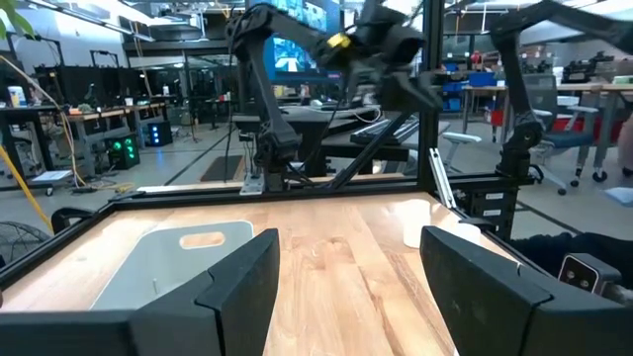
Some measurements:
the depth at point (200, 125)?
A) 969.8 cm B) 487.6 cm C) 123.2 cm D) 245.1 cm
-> B) 487.6 cm
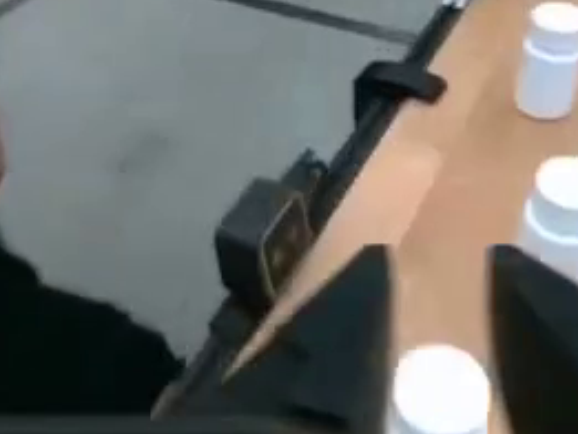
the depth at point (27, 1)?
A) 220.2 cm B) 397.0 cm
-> A) 220.2 cm
